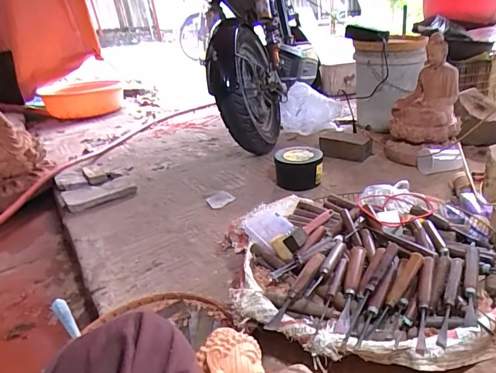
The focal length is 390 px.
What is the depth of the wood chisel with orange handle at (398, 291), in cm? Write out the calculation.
Edge pixels: (419, 253), (376, 328)
True size: about 13.3 cm
Size in the image = sqrt((419 - 376)^2 + (328 - 253)^2) = 86 px
Depth = focal length * true size / size in the image = 390 * 13.3 / 86 = 60.3 cm
